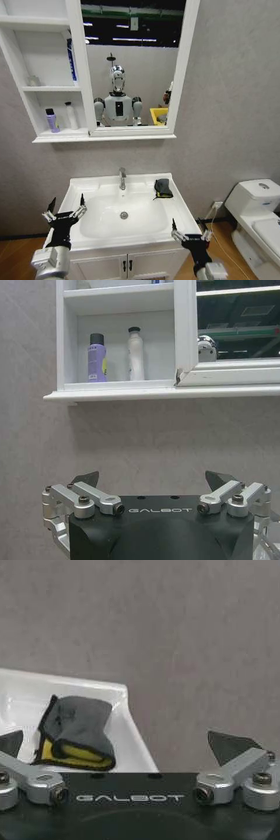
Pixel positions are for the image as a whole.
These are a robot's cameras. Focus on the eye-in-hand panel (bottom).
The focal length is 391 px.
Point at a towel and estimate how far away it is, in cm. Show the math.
Position in the image: (78, 731)
Edges: (38, 728), (108, 736)
Span in the image = sqrt((108 - 38)**2 + (736 - 728)**2) = 70 px
Physical span ~ 10.9 cm
Depth = focal length * physical span / span in the image = 391 * 10.9 / 70 = 60.9 cm
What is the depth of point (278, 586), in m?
0.709
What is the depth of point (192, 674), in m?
0.741
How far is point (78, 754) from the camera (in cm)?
54.7
